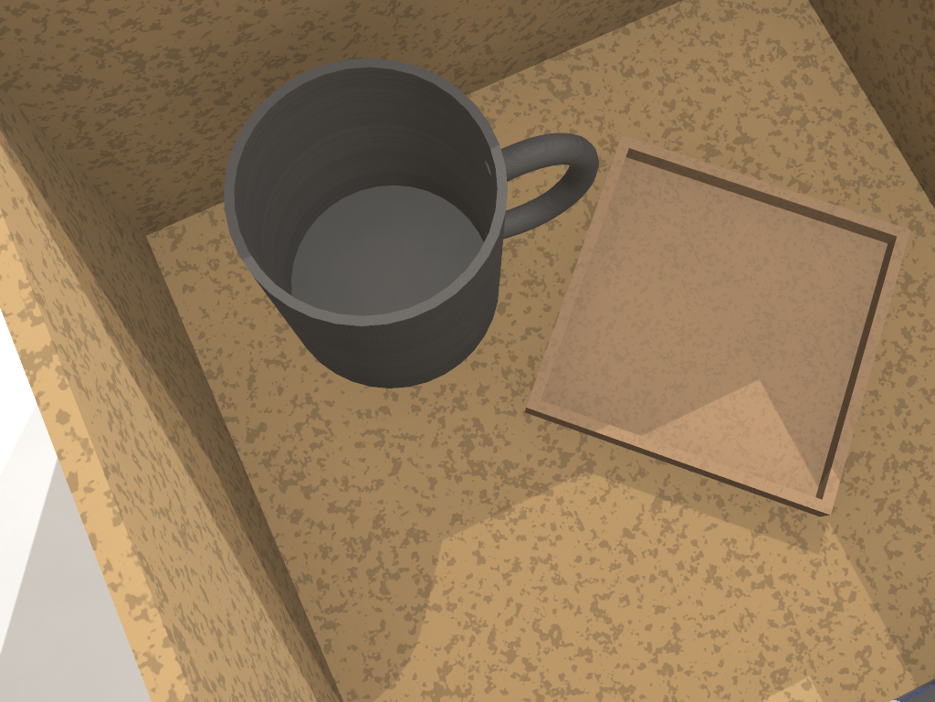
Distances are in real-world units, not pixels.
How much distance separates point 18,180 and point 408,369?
0.480ft

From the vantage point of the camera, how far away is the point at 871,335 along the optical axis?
0.38 metres

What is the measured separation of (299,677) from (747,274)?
0.723ft

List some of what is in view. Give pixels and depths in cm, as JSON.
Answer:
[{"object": "mug", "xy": [385, 215], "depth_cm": 39.5}]

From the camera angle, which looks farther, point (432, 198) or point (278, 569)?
point (432, 198)

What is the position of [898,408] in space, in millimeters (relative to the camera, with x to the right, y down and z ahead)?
(162, 21, 382)

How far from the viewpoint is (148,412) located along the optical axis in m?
0.27

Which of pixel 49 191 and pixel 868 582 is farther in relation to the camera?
pixel 868 582

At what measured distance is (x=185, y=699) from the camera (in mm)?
202

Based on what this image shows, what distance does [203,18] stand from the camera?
0.946 feet

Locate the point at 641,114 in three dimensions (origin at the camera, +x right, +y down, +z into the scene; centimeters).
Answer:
(7.0, -9.5, 40.8)

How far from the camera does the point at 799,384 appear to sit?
0.38m

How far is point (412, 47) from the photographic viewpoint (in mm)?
356

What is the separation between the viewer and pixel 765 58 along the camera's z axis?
0.41 metres

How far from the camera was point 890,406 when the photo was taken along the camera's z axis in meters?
0.38

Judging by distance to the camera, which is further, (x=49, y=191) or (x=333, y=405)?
(x=333, y=405)

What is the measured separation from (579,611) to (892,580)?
0.11m

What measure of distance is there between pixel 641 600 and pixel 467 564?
0.211 feet
